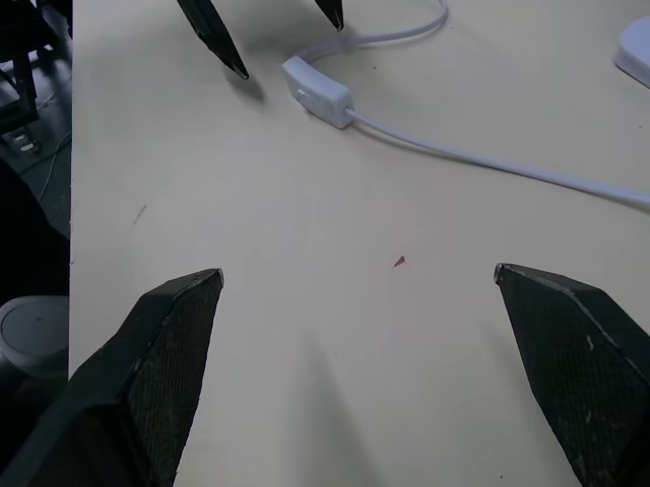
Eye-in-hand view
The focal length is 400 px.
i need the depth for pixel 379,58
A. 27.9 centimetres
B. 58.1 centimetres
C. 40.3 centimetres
A. 27.9 centimetres
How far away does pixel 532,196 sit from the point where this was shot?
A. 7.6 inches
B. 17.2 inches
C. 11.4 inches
A. 7.6 inches
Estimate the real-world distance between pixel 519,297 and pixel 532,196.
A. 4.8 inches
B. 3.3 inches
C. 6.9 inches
A. 4.8 inches
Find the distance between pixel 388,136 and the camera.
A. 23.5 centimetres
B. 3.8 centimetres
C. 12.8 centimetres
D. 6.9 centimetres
A. 23.5 centimetres
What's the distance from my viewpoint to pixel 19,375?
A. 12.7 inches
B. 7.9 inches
A. 12.7 inches
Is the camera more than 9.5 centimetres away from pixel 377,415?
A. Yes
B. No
A. Yes
